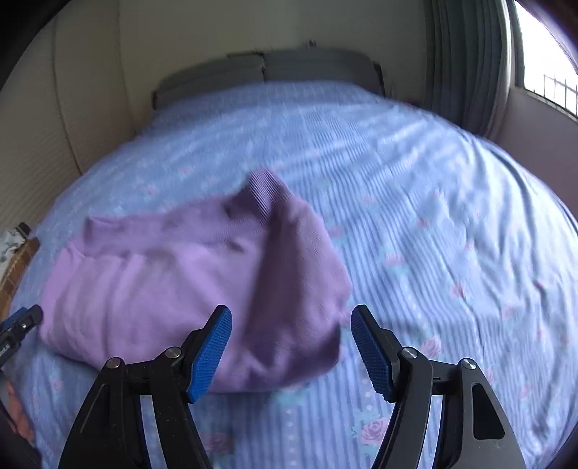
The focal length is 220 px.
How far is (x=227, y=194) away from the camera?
241mm

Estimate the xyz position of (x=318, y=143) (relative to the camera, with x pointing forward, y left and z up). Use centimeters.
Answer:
(35.4, -4.5, 18.2)

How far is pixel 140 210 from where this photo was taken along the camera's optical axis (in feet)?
0.869

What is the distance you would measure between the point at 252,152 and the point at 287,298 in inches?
11.45

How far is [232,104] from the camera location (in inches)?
37.12

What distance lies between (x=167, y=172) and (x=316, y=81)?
4.442 feet

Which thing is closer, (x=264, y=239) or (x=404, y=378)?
(x=404, y=378)

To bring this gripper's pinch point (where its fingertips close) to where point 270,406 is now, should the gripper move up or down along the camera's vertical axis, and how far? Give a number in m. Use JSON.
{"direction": "down", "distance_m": 0.062}

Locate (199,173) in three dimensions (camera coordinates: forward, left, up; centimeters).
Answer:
(30.9, 14.3, 11.6)

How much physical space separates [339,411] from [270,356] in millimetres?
59

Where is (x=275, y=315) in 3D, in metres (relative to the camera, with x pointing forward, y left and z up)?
(0.128, 0.010, -0.040)

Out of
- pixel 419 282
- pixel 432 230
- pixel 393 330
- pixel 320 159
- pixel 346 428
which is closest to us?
pixel 346 428

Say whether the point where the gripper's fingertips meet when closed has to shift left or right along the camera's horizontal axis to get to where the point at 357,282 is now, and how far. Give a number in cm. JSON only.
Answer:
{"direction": "right", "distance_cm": 5.1}

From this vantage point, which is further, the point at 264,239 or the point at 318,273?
the point at 264,239

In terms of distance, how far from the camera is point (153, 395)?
0.153 ft

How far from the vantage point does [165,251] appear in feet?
0.547

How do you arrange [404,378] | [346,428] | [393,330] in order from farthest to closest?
1. [393,330]
2. [346,428]
3. [404,378]

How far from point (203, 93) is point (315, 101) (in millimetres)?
1024

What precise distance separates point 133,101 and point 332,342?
8.112 feet

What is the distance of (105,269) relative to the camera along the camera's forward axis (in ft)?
0.530

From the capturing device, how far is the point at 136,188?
304 millimetres

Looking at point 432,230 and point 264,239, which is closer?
point 264,239

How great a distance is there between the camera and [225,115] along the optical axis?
66.8 cm

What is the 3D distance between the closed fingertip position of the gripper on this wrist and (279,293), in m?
0.015

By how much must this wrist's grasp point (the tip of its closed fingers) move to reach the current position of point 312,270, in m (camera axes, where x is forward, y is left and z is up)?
(0.006, -0.011, 0.023)

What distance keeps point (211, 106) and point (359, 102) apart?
31.21 inches

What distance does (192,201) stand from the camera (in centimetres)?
24.6
